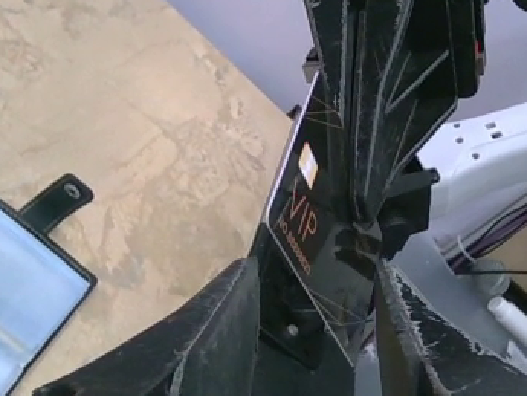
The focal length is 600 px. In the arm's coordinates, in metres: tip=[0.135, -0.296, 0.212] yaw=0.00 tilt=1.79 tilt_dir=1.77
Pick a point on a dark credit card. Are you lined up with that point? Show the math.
Dark credit card: pixel (332, 256)
Going straight down, the gripper lands: below the image
Offset right in the image ≈ 0.014 m
Offset up in the image ≈ 0.027 m
Image right, in the arm's axes = (cos(yaw), sin(yaw)) = (cos(0.00), sin(0.00)) = (1.000, 0.000)
Image up, in the arm's axes = (-sin(yaw), cos(yaw)) = (0.000, 1.000)
Move = offset right × image right + offset up × image up = 0.014 × (1.000, 0.000) + 0.027 × (0.000, 1.000) = (0.014, 0.027) m
New position = tip + move = (0.135, -0.296) + (0.014, 0.027) = (0.149, -0.269) m
Length of the move = √(0.014² + 0.027²) = 0.030 m
Lined up (within 0.02 m)? 0.030 ≥ 0.02, so no
